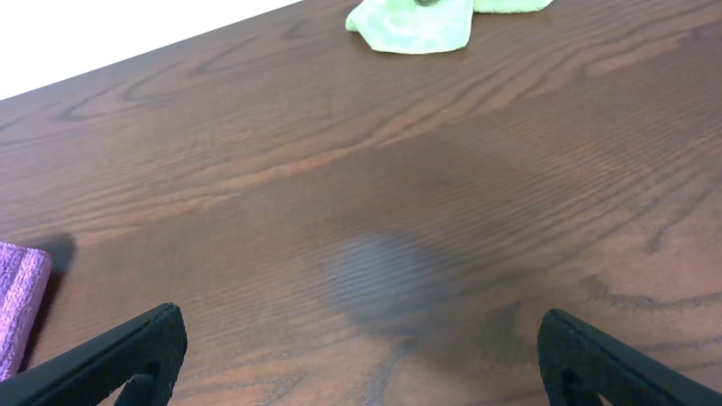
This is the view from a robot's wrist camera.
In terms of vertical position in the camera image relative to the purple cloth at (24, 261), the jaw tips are further down.
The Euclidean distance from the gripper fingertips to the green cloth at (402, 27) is 43.0 cm.
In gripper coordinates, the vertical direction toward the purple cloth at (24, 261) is down.
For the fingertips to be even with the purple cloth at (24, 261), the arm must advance 19.2 cm.
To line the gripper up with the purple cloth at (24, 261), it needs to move 29.2 cm left.
